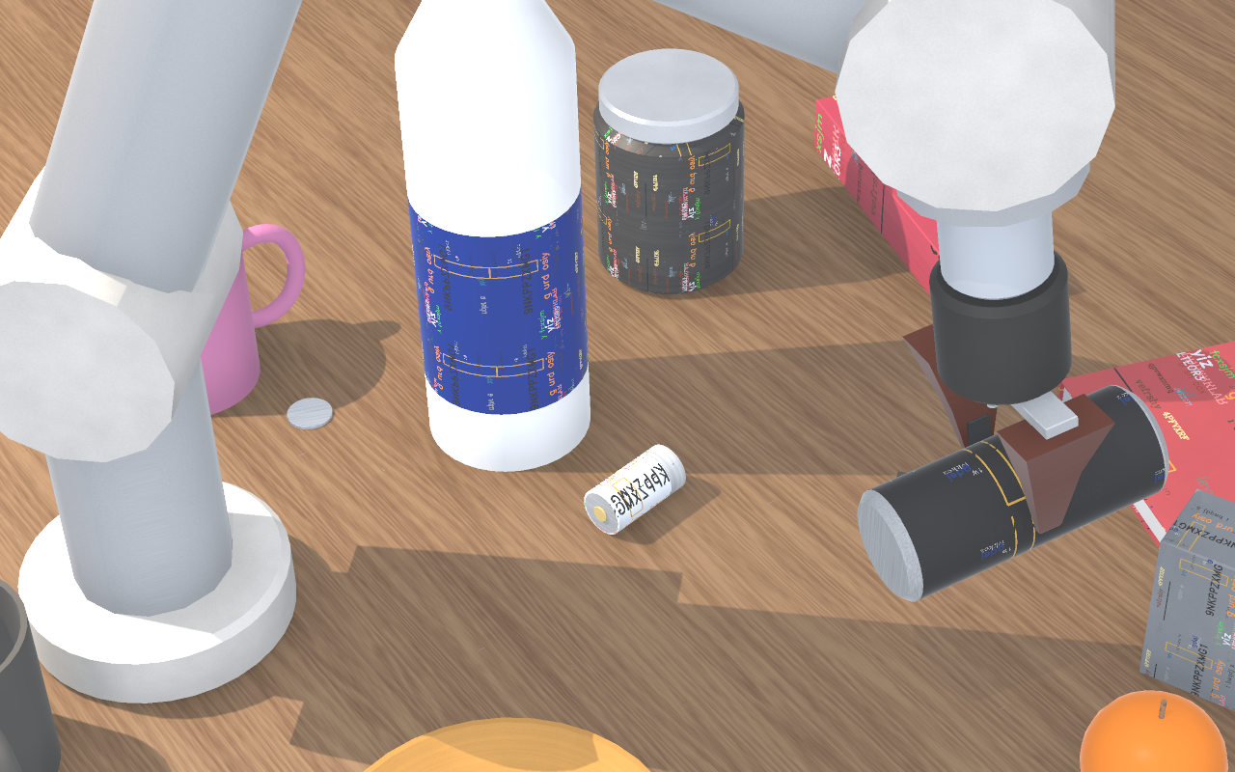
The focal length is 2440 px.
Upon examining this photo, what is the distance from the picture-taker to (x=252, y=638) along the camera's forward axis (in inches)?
46.52

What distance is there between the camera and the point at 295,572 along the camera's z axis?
1247mm

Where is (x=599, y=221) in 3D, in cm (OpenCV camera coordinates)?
(-1.0, -9.5, 141.4)

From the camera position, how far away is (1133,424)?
108.1 cm

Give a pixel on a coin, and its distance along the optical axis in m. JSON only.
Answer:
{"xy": [310, 413], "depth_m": 1.340}

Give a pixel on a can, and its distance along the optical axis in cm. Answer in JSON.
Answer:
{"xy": [989, 506], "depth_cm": 106.1}

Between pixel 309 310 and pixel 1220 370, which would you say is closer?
pixel 1220 370

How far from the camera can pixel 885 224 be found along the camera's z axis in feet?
4.75

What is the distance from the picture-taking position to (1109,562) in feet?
4.06

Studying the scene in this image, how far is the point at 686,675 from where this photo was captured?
1.19 metres

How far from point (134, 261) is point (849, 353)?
1.559 feet

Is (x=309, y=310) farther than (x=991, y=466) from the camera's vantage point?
Yes

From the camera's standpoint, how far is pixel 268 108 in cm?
157.9

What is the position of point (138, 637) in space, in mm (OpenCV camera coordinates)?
(-228, 120, 1166)

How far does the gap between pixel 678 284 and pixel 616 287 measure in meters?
0.04

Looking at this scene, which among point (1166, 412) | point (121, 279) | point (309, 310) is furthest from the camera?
point (309, 310)

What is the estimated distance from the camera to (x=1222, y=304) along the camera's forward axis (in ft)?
4.58

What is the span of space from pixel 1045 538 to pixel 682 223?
371 mm

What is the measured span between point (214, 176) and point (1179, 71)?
0.79 meters
